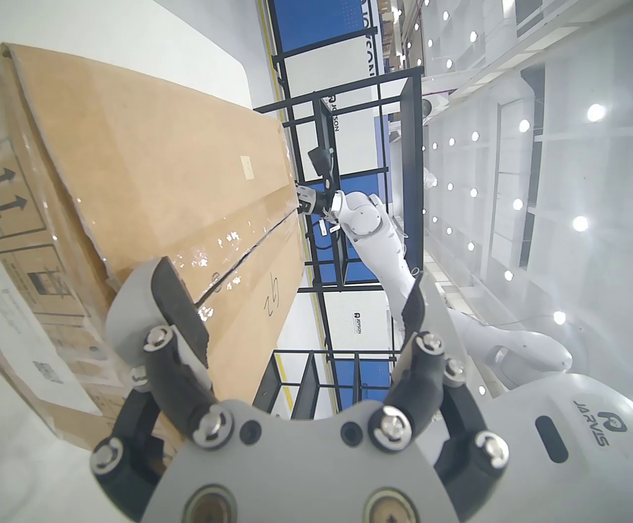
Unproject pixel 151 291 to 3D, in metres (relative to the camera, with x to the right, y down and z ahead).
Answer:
(-0.052, 0.009, 0.080)

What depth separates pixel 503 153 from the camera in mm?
4363

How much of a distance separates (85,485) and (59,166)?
0.30 m

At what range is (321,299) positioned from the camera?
3454 millimetres

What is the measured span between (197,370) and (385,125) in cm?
309.6

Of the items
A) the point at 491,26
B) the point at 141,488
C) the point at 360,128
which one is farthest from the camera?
the point at 491,26

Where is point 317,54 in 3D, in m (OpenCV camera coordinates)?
(0.160, -2.206, 2.369)

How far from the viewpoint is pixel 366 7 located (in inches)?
82.81

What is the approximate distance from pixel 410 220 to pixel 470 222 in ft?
17.58

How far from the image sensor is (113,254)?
9.1 centimetres

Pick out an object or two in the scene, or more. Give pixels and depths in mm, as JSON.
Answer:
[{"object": "box", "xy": [147, 163], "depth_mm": 110}]

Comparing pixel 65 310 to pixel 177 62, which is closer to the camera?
pixel 65 310

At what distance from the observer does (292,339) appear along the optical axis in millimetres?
2601

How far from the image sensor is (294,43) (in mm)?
2369

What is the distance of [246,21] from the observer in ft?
6.27

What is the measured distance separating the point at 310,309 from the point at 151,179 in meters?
3.23

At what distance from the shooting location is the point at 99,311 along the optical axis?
9.2 centimetres

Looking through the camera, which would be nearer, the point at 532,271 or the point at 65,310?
the point at 65,310
